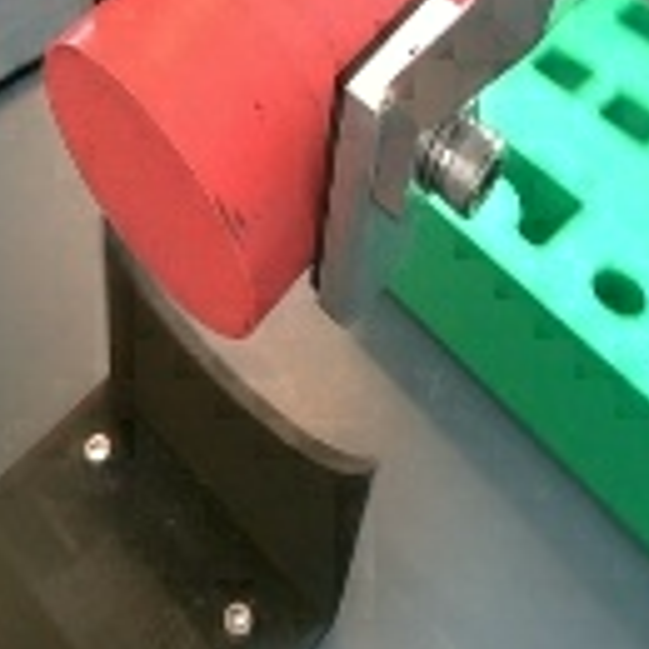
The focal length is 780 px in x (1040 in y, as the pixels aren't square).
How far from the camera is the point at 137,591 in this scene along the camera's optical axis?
0.906 feet

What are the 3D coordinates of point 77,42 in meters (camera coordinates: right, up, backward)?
(-0.042, 0.036, -0.127)

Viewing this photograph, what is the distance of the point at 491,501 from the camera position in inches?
13.05

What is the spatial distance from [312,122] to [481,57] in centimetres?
2.9

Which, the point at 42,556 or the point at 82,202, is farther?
the point at 82,202

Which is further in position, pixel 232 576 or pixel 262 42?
pixel 232 576

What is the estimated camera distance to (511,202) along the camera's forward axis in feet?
1.162

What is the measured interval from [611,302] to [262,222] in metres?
0.256

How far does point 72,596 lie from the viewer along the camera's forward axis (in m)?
0.270

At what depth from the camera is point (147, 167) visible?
0.130 meters

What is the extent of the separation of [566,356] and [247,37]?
0.230 meters

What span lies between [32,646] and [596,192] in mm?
275

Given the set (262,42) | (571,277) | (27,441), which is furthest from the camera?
(571,277)

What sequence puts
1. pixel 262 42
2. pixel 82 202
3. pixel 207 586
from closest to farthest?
pixel 262 42, pixel 207 586, pixel 82 202

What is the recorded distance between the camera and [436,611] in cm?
30.2

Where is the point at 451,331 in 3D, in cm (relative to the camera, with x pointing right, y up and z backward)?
(5.6, -0.2, -36.4)

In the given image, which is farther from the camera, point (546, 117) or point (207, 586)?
point (546, 117)

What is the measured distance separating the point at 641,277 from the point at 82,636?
0.245m

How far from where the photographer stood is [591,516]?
336mm

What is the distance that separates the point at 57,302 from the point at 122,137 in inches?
9.29

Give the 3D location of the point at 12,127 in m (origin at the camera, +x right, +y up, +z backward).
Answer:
(-0.172, 0.082, -0.408)

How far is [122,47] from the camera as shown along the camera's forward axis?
0.125 meters

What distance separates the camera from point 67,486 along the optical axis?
0.293 m
